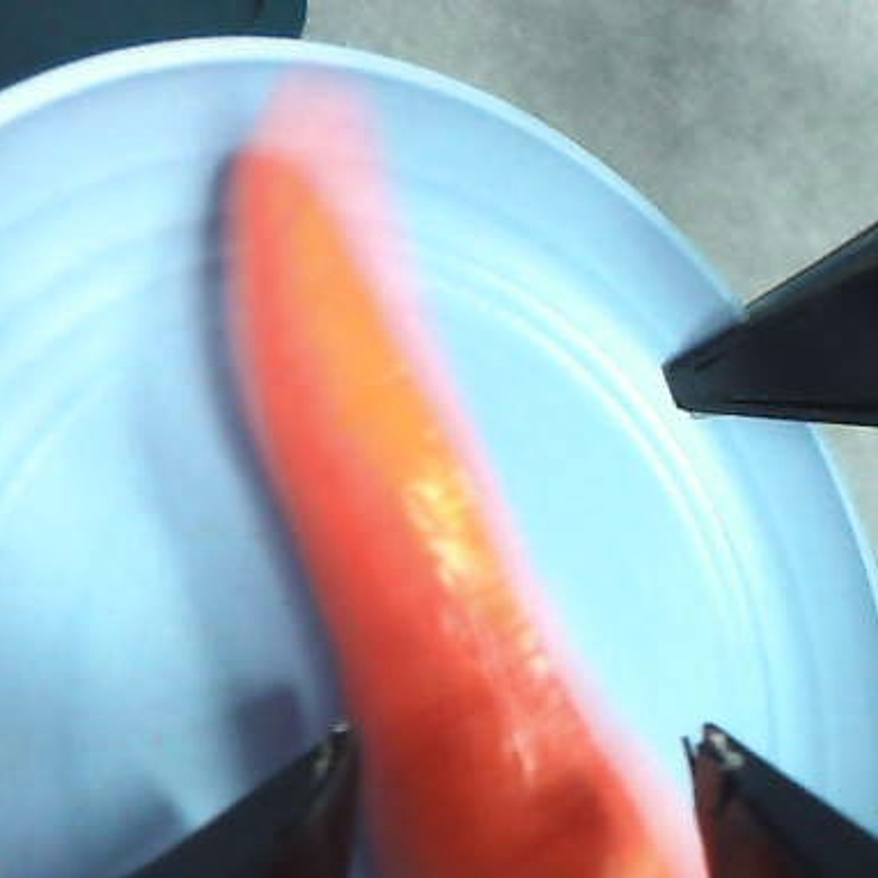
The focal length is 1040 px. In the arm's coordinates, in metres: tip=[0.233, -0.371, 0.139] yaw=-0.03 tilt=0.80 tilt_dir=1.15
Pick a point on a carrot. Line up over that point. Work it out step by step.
Carrot: pixel (445, 622)
Where the gripper would land: (430, 840)
Error right in the picture ~ -0.001 m
Error up in the picture ~ 0.032 m
Picture right, in the arm's axes = (cos(yaw), sin(yaw)) = (cos(-0.03), sin(-0.03)) = (1.000, -0.030)
Picture up, in the arm's axes = (-sin(yaw), cos(yaw)) = (0.030, 1.000)
Move = error right * picture right + error up * picture up = -0.001 * (1.000, -0.030) + 0.032 * (0.030, 1.000) = (0.000, 0.032) m
Target = tip + move = (0.233, -0.371) + (0.000, 0.032) = (0.233, -0.339) m
Distance to move = sqrt(0.000**2 + 0.032**2) = 0.032 m
Lined up already (within 0.02 m)? 0.032 >= 0.02, so no
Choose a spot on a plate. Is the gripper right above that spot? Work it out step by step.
Plate: pixel (10, 576)
Where the gripper would land: (430, 840)
Error right in the picture ~ -0.065 m
Error up in the picture ~ 0.037 m
Picture right, in the arm's axes = (cos(yaw), sin(yaw)) = (cos(-0.03), sin(-0.03)) = (1.000, -0.030)
Picture up, in the arm's axes = (-sin(yaw), cos(yaw)) = (0.030, 1.000)
Move = error right * picture right + error up * picture up = -0.065 * (1.000, -0.030) + 0.037 * (0.030, 1.000) = (-0.064, 0.039) m
Target = tip + move = (0.233, -0.371) + (-0.064, 0.039) = (0.169, -0.332) m
Distance to move = sqrt((-0.064)**2 + 0.039**2) = 0.075 m
Lined up (within 0.02 m)? 0.075 >= 0.02, so no
